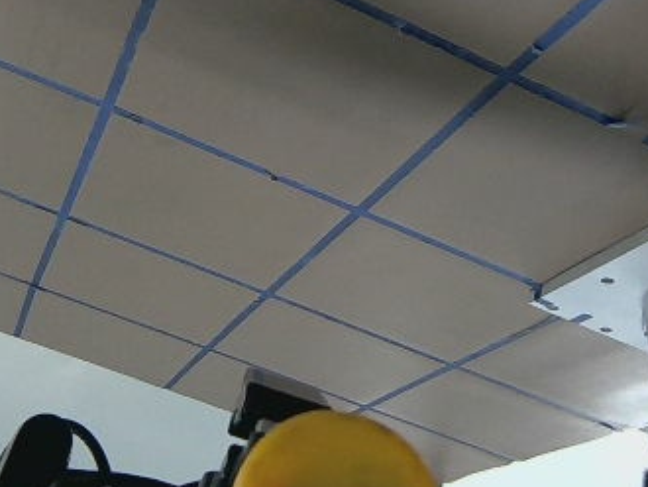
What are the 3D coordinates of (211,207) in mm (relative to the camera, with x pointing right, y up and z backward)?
(-108, 35, -871)

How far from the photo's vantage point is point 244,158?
2.567ft

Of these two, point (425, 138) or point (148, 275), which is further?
point (148, 275)

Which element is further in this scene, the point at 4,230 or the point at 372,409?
the point at 372,409

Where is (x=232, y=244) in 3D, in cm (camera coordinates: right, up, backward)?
(-9.3, -0.1, -93.3)

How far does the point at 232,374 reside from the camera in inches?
50.55

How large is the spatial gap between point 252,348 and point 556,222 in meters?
0.528

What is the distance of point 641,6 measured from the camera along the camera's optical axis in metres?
0.535

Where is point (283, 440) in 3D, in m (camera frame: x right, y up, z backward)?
(-0.008, -0.037, -0.175)

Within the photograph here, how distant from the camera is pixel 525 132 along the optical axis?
66.5cm

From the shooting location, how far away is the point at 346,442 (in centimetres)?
17.3

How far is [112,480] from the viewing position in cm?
32.8

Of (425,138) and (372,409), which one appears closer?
(425,138)

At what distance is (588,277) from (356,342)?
0.348 meters

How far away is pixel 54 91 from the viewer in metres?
0.753

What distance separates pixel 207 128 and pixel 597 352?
0.478 meters

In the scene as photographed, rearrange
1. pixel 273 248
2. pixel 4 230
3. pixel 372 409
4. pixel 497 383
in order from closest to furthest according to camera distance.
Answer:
pixel 273 248, pixel 4 230, pixel 497 383, pixel 372 409

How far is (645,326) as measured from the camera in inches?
31.97

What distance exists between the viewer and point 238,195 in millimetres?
840

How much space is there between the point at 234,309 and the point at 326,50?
507 mm

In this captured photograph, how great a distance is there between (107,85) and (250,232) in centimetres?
23.3

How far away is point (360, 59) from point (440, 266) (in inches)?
11.68

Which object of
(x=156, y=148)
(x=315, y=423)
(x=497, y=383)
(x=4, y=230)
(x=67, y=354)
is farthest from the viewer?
(x=67, y=354)
